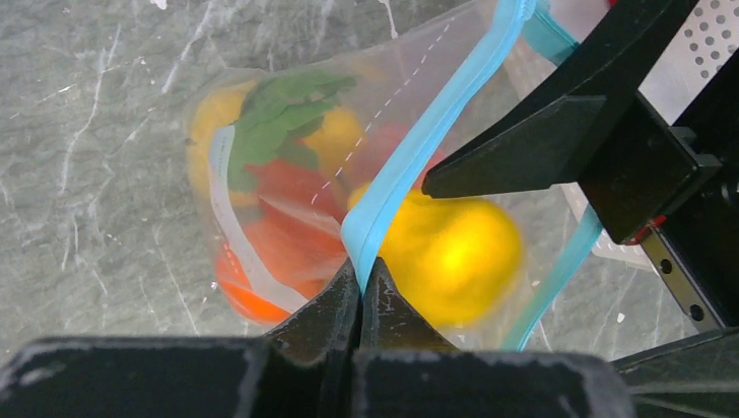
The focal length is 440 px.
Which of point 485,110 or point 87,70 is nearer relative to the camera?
point 87,70

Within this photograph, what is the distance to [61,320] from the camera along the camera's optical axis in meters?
0.326

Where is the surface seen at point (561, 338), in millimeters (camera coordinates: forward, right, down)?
(418, 188, 126)

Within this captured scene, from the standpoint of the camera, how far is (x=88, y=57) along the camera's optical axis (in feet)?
1.081

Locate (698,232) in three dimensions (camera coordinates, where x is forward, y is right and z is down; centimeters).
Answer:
(16.2, 12.7, 0.9)

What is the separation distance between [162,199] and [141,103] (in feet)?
0.242

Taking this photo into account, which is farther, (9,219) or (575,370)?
(9,219)

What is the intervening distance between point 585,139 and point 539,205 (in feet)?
0.810

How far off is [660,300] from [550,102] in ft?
1.296

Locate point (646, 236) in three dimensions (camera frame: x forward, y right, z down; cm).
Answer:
(17.4, 11.4, 1.1)

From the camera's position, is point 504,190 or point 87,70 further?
point 87,70

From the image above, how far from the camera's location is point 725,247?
0.152 m

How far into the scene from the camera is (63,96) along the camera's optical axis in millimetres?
326

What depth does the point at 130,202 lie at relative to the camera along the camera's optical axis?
336mm

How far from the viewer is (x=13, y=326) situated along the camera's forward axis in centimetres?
31.9

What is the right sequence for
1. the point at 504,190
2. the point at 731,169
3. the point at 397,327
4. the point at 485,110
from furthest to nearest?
the point at 485,110 > the point at 504,190 > the point at 731,169 > the point at 397,327

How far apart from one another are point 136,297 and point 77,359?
13.55 inches

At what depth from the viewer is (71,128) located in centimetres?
32.7

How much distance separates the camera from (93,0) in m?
0.330

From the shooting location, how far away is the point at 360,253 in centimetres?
13.3

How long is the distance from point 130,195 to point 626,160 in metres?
0.328

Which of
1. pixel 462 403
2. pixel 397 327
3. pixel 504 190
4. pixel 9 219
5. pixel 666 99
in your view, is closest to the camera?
pixel 462 403

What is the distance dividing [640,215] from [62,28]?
1.281ft
